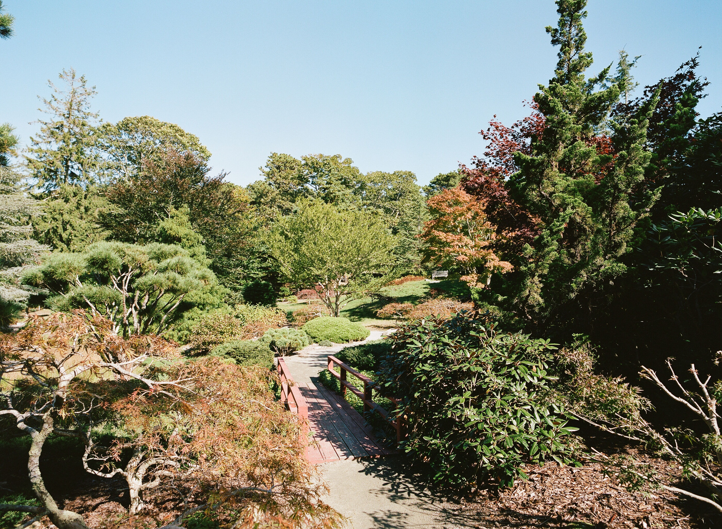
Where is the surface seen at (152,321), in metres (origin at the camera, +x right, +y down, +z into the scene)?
(-8.24, 2.25, 14.13)

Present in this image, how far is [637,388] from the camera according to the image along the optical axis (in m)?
3.47

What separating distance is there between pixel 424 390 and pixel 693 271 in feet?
11.0

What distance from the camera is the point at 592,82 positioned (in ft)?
18.6

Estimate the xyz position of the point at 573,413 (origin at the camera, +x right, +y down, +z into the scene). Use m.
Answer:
(2.21, 1.55, 3.71)

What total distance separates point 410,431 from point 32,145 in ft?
115

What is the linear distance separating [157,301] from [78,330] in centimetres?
992

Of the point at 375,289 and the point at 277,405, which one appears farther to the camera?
the point at 375,289

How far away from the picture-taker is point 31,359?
129 inches

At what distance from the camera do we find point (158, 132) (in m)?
37.5

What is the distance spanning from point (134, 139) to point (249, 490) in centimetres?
4475

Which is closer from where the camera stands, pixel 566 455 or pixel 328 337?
pixel 566 455

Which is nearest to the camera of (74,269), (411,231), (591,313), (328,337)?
(591,313)

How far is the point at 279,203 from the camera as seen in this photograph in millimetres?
38594

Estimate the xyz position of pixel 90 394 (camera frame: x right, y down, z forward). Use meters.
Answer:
(-3.13, 1.51, 4.13)

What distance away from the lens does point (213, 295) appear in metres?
18.5

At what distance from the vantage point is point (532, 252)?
4.66m

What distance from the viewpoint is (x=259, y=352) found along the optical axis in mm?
11281

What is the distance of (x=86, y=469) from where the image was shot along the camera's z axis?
4016 millimetres

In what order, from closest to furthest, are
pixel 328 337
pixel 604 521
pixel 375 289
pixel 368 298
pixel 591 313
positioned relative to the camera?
pixel 604 521
pixel 591 313
pixel 328 337
pixel 375 289
pixel 368 298

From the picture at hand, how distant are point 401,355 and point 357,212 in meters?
22.5

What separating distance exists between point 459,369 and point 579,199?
8.88 ft

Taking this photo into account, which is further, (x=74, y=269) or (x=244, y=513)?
(x=74, y=269)
